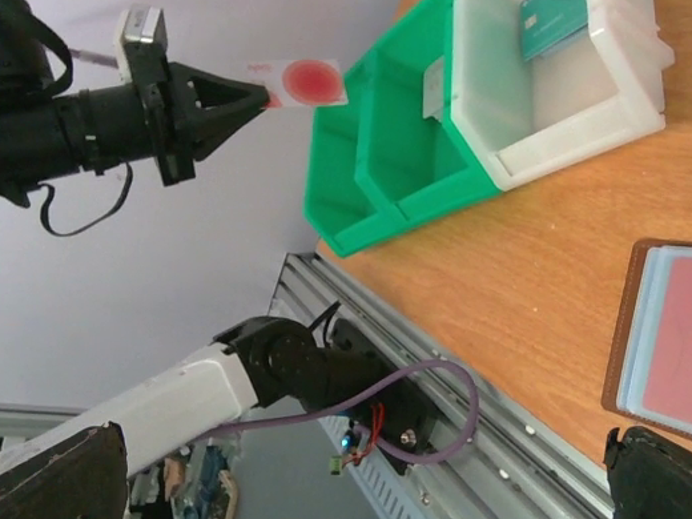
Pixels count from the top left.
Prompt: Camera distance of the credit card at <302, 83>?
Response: Approximately 45.6 cm

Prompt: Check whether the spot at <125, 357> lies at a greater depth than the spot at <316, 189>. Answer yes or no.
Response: Yes

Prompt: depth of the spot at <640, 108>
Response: Approximately 28.5 cm

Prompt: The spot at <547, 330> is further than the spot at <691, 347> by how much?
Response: Approximately 9.4 cm

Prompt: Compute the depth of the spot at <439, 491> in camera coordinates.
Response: Approximately 40.5 cm

